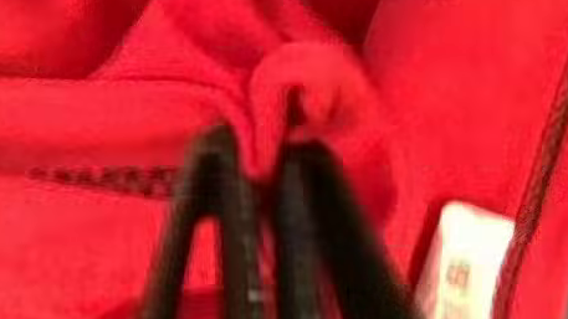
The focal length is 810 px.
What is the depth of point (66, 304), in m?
0.14
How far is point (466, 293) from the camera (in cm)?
15.1
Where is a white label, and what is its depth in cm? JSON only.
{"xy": [465, 274], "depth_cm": 15.0}
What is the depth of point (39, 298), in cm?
13.8
